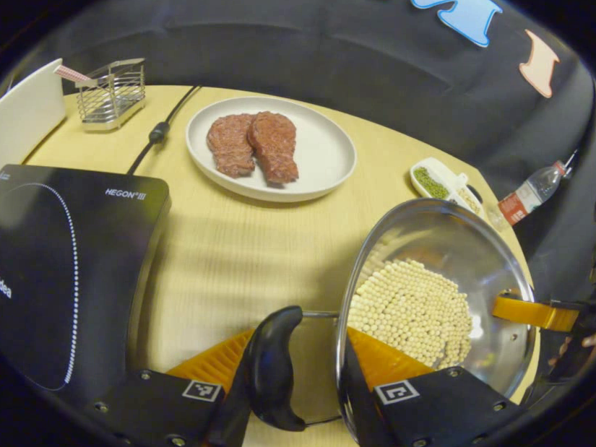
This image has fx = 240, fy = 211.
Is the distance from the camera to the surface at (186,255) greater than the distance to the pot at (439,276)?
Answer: Nope
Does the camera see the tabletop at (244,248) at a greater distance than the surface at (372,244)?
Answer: Yep
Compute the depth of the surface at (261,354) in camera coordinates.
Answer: The depth is 9.5 cm.
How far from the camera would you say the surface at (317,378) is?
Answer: It's 15.1 cm away.
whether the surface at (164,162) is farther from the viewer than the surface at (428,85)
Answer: Nope
